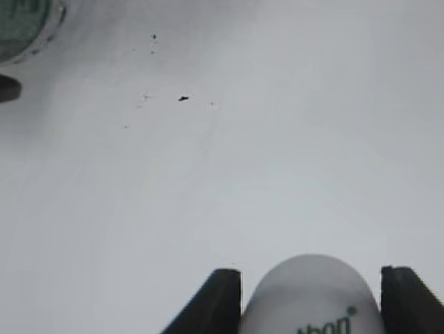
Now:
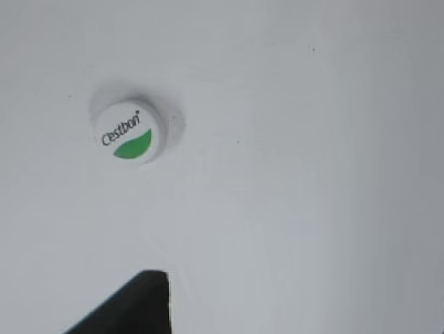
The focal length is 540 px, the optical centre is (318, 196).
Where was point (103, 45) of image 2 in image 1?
out of view
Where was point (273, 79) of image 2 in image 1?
out of view
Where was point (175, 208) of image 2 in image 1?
out of view
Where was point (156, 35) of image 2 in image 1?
out of view
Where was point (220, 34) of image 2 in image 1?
out of view
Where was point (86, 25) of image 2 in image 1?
out of view
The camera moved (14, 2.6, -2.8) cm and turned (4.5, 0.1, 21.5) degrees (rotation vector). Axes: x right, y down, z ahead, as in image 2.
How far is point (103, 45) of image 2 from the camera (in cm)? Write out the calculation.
Same point in image 1: out of view, so can't triangulate
Depth by eye ≈ 24.6 cm
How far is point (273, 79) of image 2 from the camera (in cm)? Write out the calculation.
Same point in image 1: out of view, so can't triangulate
Depth by eye ≈ 24.9 cm
